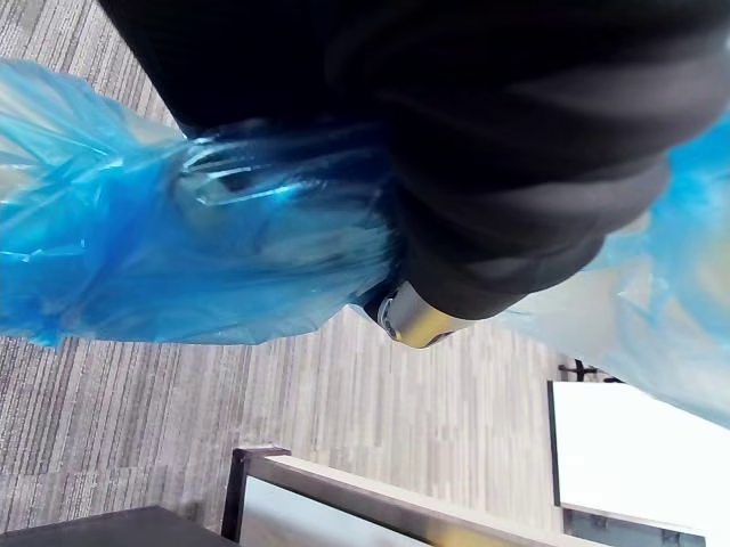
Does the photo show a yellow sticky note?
no
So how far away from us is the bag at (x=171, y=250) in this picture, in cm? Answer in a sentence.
From where the picture was taken, the bag at (x=171, y=250) is about 10.0 cm away.
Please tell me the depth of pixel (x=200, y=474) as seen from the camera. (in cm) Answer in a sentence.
The camera depth at pixel (x=200, y=474) is 61.2 cm.
